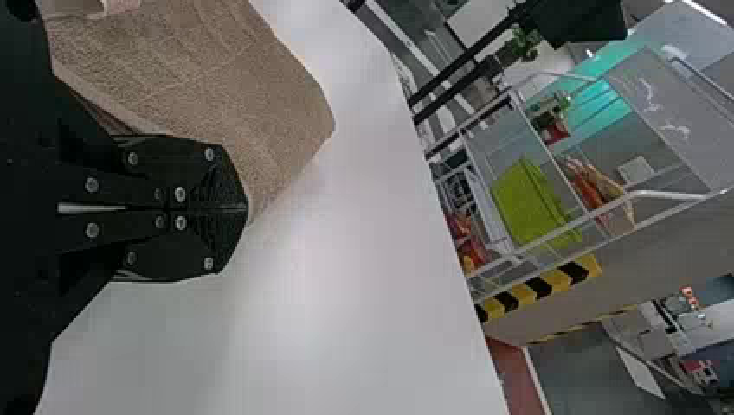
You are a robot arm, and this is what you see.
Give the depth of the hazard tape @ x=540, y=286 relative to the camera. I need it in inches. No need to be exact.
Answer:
around 77 in
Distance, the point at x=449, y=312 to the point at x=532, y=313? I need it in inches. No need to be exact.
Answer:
around 81 in
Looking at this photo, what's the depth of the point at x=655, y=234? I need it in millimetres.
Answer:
around 1715 mm
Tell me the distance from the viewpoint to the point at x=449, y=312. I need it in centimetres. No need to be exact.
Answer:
around 41 cm
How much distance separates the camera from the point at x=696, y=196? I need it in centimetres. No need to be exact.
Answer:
around 124 cm
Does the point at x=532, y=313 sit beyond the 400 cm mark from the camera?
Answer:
no
